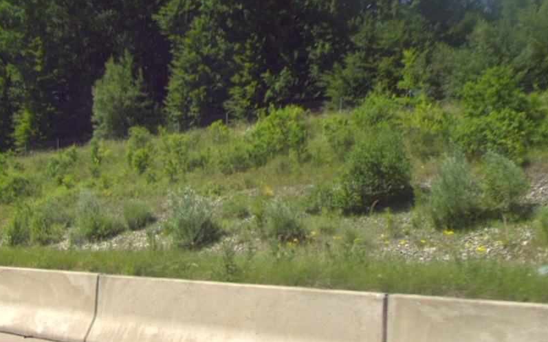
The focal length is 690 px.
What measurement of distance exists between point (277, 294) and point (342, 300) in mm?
639

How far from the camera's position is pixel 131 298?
24.5 ft

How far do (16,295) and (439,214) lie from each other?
2551 cm

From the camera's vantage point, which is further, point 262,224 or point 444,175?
point 262,224

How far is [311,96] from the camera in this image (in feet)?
206

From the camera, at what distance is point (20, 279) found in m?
8.53

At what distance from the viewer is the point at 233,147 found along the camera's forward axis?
165 feet

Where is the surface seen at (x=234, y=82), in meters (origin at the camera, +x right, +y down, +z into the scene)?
(-3.80, -7.87, 63.90)

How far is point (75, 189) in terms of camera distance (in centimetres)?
5049

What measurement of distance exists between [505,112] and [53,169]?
3453cm

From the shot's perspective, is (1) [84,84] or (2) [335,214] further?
(1) [84,84]

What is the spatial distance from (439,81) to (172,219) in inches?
1008

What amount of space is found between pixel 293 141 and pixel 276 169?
2037 mm

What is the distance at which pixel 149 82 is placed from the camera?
254 feet

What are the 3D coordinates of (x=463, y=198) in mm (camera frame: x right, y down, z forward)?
(7912, 1178, 31418)

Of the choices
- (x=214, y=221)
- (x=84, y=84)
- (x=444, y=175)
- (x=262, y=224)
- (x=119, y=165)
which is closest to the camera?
(x=444, y=175)

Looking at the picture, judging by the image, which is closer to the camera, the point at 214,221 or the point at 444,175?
the point at 444,175

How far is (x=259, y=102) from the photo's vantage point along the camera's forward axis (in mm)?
63948

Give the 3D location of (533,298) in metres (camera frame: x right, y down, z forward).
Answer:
(1.96, 0.97, 5.73)

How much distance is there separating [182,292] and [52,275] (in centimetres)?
205

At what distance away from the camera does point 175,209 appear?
120 ft

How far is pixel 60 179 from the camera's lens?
52.6m

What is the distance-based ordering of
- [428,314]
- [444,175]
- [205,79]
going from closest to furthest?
[428,314]
[444,175]
[205,79]
